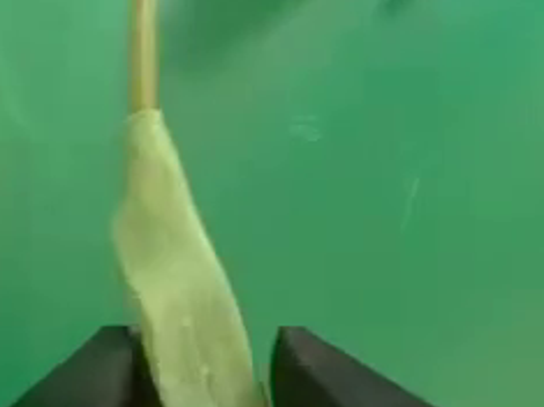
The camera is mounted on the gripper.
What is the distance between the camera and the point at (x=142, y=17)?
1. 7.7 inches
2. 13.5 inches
1.
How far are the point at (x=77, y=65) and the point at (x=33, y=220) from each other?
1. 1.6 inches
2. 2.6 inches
1.
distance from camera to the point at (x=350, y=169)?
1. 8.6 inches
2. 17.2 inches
1.
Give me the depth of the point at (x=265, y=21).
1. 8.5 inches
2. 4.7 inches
1.
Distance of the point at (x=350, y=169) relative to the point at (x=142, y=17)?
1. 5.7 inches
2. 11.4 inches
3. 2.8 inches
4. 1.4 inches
3.
